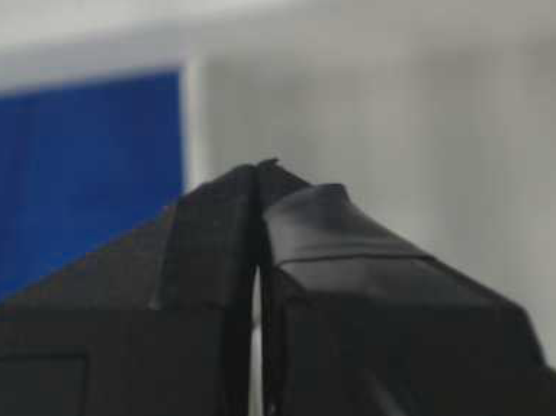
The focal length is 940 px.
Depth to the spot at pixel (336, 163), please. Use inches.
around 15.3 in
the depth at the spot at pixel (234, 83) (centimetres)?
around 39.7 cm
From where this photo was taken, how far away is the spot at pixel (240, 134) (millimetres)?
around 402 mm
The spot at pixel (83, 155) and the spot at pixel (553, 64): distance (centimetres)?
around 20.3 cm
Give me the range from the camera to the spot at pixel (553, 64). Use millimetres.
around 373 mm
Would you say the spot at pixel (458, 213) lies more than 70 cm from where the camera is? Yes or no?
no
